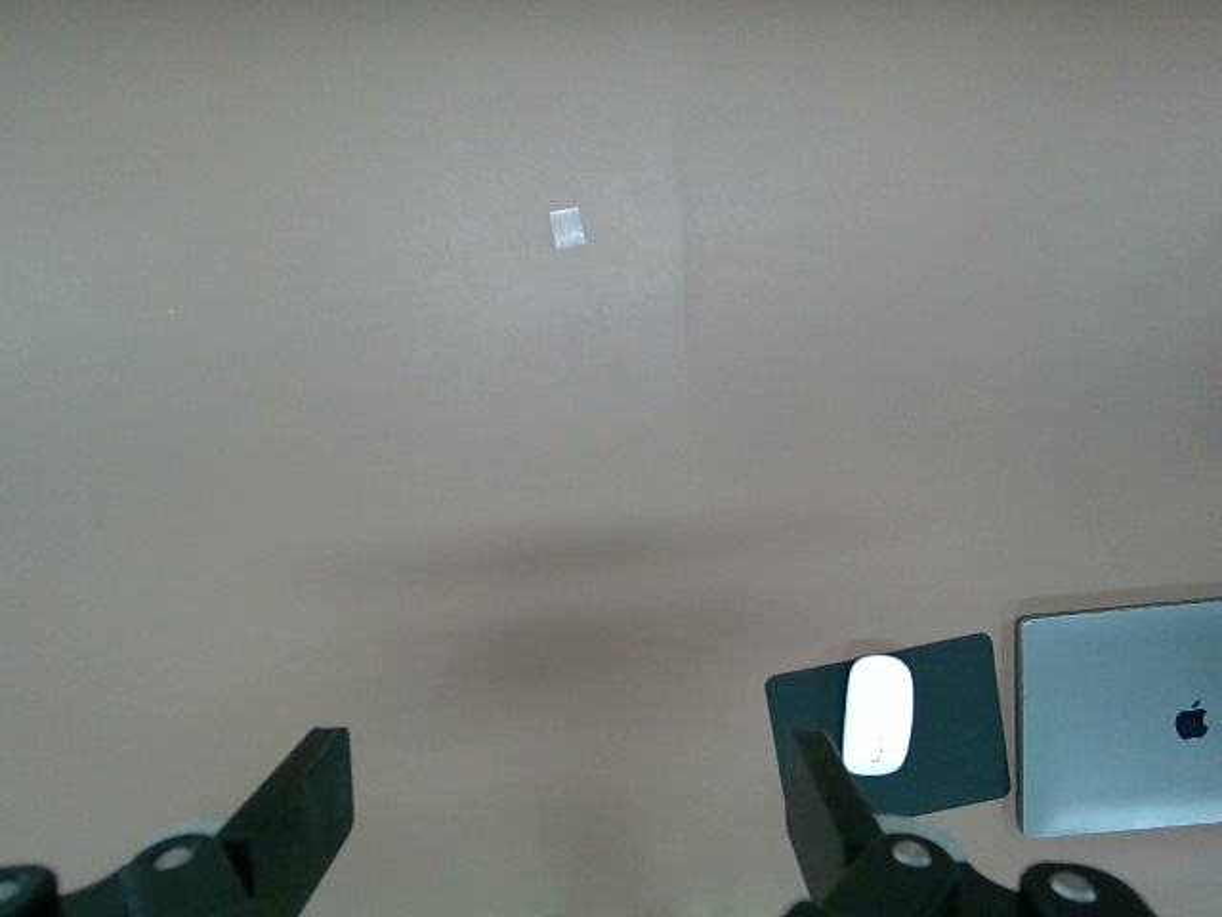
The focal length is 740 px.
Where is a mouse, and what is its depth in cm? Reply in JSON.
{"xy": [871, 749], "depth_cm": 65.1}
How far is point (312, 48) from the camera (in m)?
0.568
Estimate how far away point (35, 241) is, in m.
0.586
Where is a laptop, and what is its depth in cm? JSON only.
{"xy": [1117, 682], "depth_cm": 66.0}
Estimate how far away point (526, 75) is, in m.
0.575
